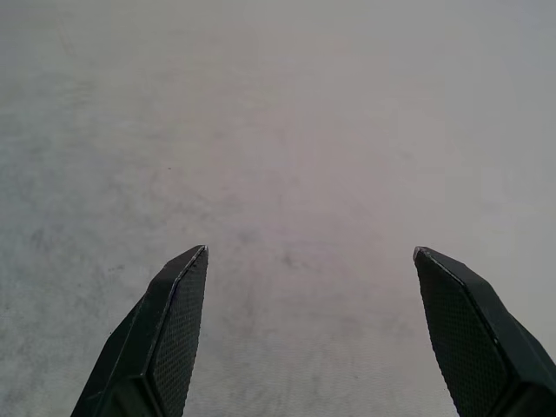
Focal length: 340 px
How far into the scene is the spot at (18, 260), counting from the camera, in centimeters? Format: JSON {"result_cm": 13.4}
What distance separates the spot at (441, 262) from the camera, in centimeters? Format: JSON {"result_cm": 8.9}
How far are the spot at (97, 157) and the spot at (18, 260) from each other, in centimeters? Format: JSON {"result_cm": 5.7}
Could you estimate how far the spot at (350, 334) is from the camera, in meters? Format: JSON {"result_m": 0.136}
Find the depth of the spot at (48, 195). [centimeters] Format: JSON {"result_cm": 15.1}
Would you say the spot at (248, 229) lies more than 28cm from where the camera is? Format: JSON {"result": false}
